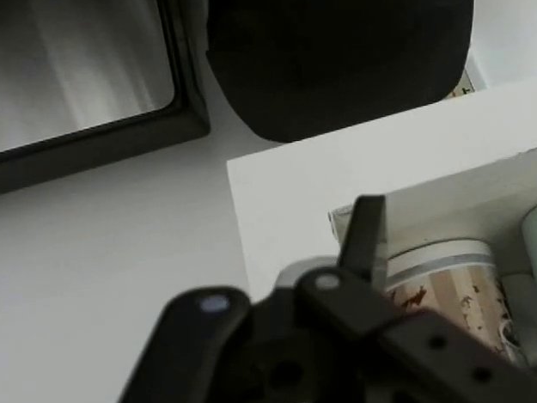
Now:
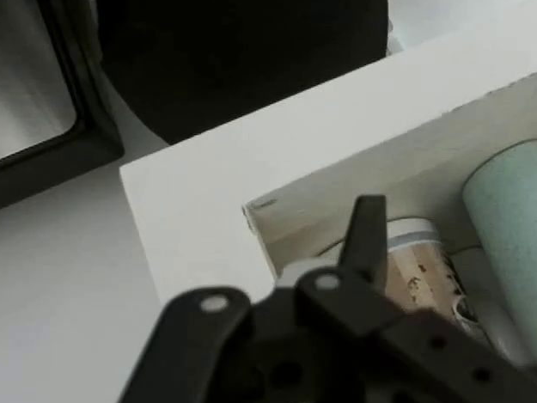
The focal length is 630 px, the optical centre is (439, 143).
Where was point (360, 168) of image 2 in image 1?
[435, 192]
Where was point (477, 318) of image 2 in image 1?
[519, 342]
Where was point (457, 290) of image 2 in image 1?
[505, 314]
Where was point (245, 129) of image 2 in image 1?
[338, 142]
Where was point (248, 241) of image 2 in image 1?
[330, 245]
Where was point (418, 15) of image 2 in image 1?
[495, 34]
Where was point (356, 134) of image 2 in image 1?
[436, 161]
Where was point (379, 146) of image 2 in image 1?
[455, 175]
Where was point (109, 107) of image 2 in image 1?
[202, 89]
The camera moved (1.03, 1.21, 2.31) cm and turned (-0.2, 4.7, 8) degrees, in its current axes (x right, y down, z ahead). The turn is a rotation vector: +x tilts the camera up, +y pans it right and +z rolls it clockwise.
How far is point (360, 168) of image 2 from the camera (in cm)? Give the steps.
In image 1: (435, 192)
Lens distortion: small
Corrected for the turn = (435, 192) rotated by (0.2, -4.7, -8) degrees = (390, 194)
Parallax in x = 390 − 360 = 30 px
Pixels from centre = 390 − 439 = -49 px
Depth = (focal length × move right − pixels from centre × move ahead) / parallax = (630 × 1.03 − (-49) × 2.31) / 30 = (648.9 − (-113.19)) / 30 = 762.09 / 30 = 25.4 cm
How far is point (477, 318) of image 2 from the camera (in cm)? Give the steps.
In image 1: (519, 342)
Lens distortion: small
Corrected for the turn = (519, 342) rotated by (0.2, -4.7, -8) degrees = (493, 329)
Parallax in x = 493 − 477 = 16 px
Pixels from centre = 493 − 439 = 54 px
Depth = (focal length × move right − pixels from centre × move ahead) / parallax = (630 × 1.03 − 54 × 2.31) / 16 = (648.9 − 124.74) / 16 = 524.16 / 16 = 32.8 cm
